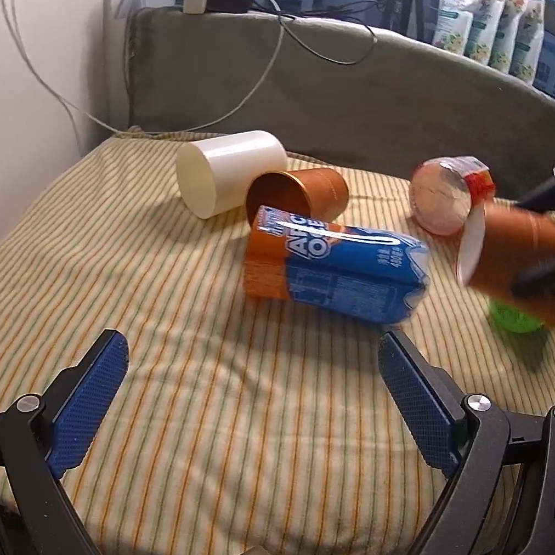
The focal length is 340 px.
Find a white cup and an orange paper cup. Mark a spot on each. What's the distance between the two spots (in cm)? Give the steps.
White cup: pixel (218, 170), depth ~ 28.2 cm
Orange paper cup: pixel (315, 193), depth ~ 26.4 cm
Offset in the image plane ~ 8.2 cm
Depth offset = 28.2 - 26.4 = 1.8 cm
Total distance = sqrt(offset in the image plane**2 + depth offset**2) = sqrt(8.2**2 + 1.8**2) = 8.4 cm
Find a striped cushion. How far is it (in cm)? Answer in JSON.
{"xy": [251, 423], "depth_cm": 16.9}
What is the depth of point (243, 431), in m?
0.17
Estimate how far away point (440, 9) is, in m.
0.51
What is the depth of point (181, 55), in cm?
44.0
